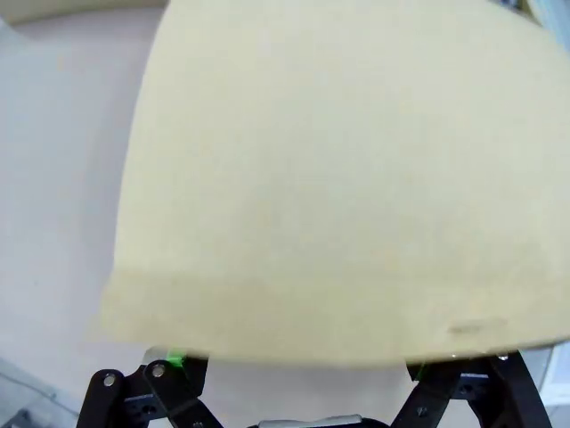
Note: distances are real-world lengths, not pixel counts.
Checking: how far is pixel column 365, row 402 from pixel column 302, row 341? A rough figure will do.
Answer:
~16 cm
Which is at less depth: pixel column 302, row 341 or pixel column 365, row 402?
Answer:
pixel column 302, row 341
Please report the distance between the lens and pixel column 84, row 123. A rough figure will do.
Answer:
~21 cm
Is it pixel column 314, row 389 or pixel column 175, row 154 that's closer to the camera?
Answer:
pixel column 175, row 154
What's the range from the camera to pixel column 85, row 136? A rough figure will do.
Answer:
~21 cm
